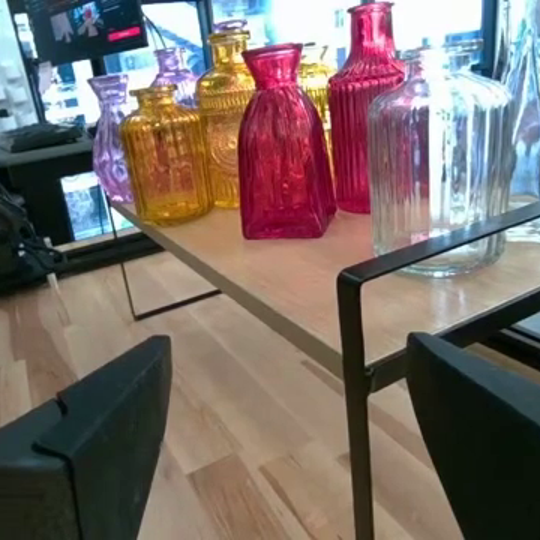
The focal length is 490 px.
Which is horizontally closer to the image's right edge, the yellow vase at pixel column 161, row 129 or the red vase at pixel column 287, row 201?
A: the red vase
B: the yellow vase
A
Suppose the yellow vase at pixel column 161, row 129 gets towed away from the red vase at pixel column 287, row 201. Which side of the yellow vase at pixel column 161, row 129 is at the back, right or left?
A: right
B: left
A
